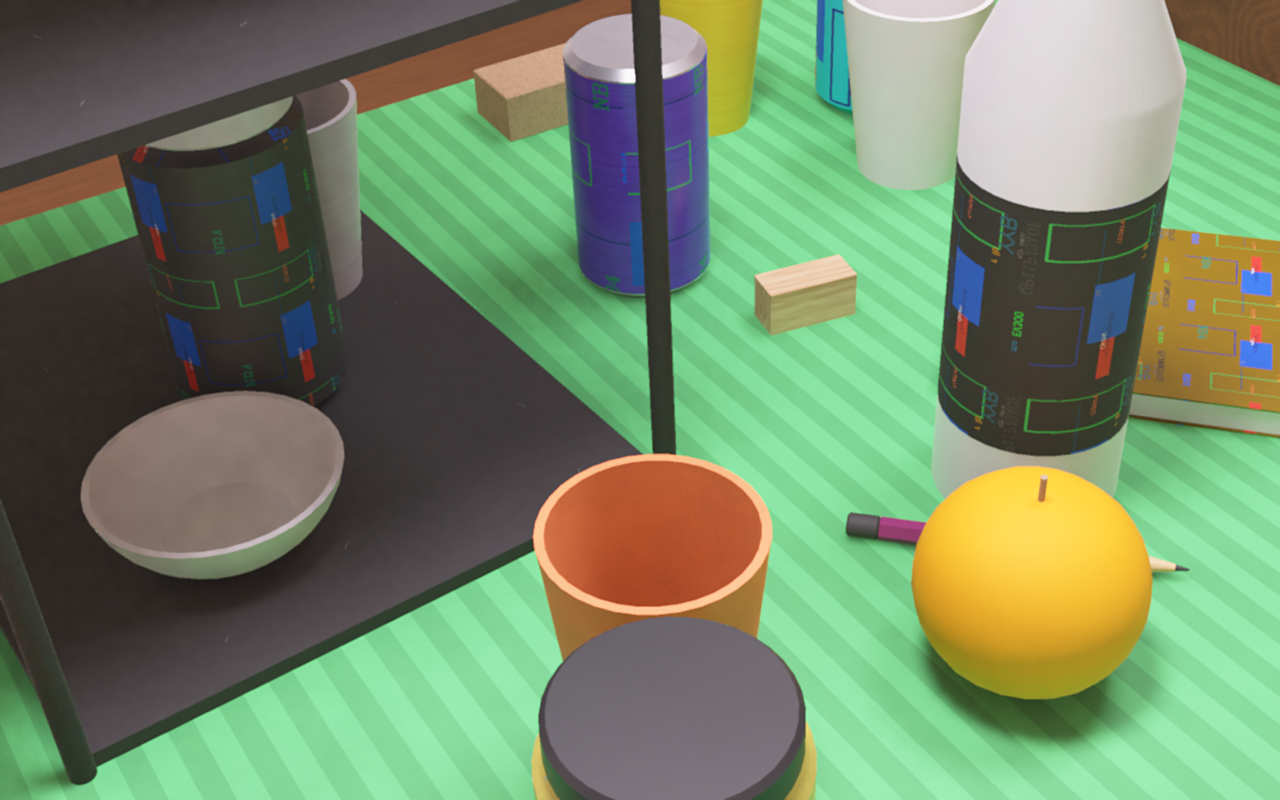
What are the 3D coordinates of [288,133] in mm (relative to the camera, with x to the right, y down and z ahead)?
(-141, -107, 673)

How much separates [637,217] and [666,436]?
144 millimetres

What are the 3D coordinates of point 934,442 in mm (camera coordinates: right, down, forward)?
(122, 18, 697)

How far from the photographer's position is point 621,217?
79.0 centimetres

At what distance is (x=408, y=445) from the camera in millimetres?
725

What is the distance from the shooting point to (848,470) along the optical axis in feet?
2.333

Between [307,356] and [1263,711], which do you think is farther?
[307,356]

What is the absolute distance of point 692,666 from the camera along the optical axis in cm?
45.9

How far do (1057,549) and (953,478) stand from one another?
123mm

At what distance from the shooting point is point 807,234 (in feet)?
2.823

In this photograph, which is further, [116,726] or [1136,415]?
[1136,415]

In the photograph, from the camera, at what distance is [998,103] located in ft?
1.888

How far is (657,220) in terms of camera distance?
2.044ft

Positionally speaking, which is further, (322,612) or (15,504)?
(15,504)

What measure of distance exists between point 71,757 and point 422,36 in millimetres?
276

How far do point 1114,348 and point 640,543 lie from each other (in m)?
0.198

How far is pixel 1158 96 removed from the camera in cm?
56.7
